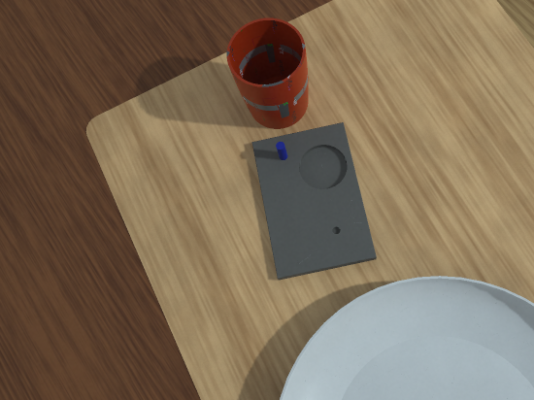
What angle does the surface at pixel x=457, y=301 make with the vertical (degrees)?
61
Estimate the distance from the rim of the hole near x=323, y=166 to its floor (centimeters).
0.5
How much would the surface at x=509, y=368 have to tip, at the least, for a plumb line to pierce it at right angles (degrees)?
1
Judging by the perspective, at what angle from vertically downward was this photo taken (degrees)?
20
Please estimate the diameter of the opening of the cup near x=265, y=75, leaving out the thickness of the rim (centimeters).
6.1
